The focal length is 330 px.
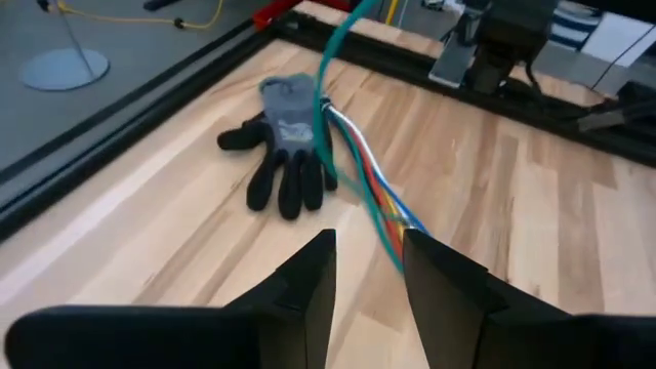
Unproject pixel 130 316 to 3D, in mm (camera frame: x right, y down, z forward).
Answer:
(-22, 14, 35)

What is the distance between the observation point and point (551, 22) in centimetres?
41.7

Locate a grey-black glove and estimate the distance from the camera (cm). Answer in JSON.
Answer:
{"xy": [282, 138], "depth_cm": 41.0}

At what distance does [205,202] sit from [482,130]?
0.398 metres

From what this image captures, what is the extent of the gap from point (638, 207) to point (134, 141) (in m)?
0.638

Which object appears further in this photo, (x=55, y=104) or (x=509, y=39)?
(x=55, y=104)

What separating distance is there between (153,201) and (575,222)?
0.485 meters

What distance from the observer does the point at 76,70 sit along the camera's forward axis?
5.911 feet

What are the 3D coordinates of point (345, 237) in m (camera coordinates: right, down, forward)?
(0.015, 0.052, 0.347)

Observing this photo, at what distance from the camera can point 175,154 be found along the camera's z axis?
1.293ft

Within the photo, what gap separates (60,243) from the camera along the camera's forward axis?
306mm

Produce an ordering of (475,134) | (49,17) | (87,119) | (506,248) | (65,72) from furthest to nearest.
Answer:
(49,17) > (65,72) > (87,119) > (475,134) > (506,248)

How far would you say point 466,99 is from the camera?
0.527 metres

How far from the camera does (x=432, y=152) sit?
44.7cm

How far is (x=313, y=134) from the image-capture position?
1.400 feet

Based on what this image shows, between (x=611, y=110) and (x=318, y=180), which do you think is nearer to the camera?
(x=318, y=180)

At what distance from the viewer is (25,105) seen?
5.272 feet

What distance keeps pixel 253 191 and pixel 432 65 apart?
1.290 ft
